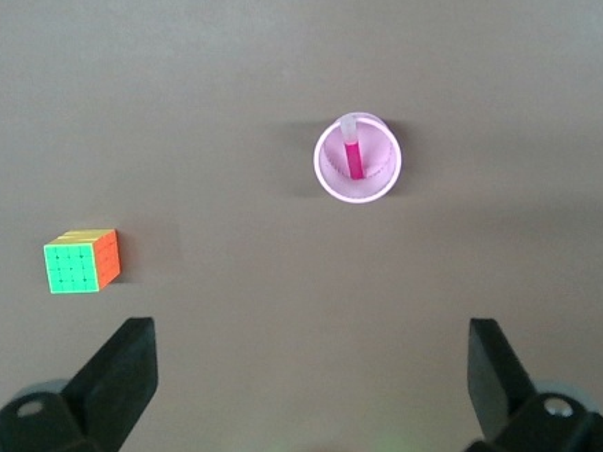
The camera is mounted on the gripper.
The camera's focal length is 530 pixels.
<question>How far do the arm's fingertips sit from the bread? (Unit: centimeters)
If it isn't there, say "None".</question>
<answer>None</answer>
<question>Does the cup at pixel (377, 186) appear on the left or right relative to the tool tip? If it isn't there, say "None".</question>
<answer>right</answer>
